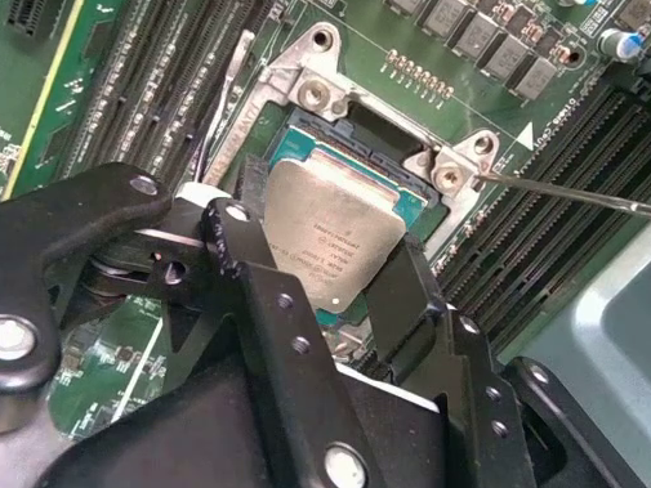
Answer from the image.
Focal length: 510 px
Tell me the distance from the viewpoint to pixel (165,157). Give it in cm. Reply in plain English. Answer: Its depth is about 14.9 cm.
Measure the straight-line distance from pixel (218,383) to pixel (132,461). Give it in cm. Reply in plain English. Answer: About 1.8 cm, straight-line.
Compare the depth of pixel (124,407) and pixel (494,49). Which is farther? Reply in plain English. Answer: I think pixel (124,407).
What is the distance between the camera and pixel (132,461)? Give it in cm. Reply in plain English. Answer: Its depth is about 5.5 cm.
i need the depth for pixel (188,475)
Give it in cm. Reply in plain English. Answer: Pixel (188,475) sits about 5.7 cm away.
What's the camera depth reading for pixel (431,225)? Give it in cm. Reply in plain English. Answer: Pixel (431,225) sits about 16.6 cm away.
